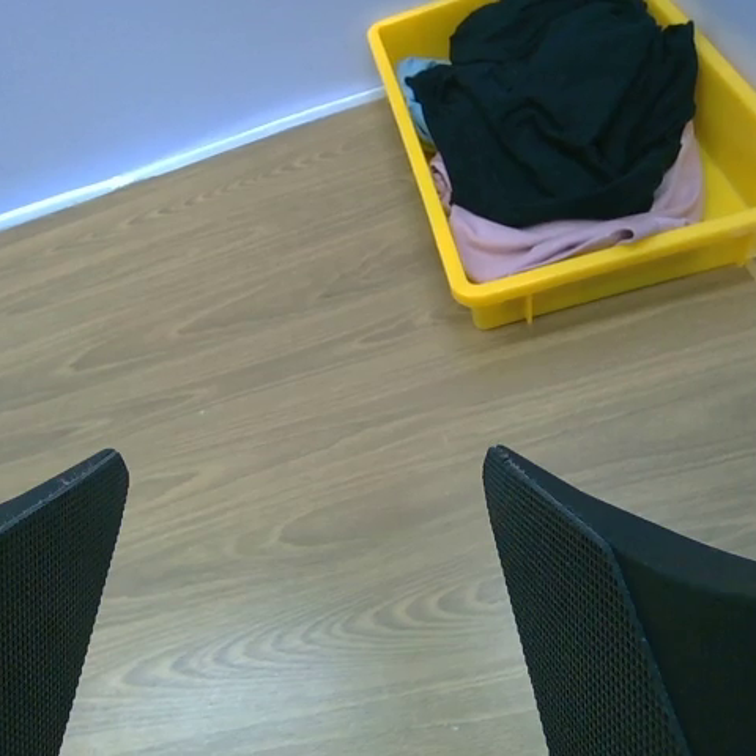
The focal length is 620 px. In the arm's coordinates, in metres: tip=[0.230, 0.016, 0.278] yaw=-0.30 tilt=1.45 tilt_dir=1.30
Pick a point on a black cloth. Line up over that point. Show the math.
Black cloth: pixel (561, 106)
Where the gripper would land: (440, 650)
Error right in the image ≈ 0.140 m
Error up in the image ≈ 0.348 m
Image right, in the arm's axes = (cos(yaw), sin(yaw)) = (cos(-0.30), sin(-0.30)) = (0.955, -0.296)
Image up, in the arm's axes = (-sin(yaw), cos(yaw)) = (0.296, 0.955)
Move = error right × image right + error up × image up = 0.140 × (0.955, -0.296) + 0.348 × (0.296, 0.955) = (0.237, 0.291) m
Goal = tip + move = (0.230, 0.016) + (0.237, 0.291) = (0.467, 0.307) m
Distance to move = √(0.237² + 0.291²) = 0.375 m
Lined up already (within 0.02 m)? 0.375 ≥ 0.02, so no
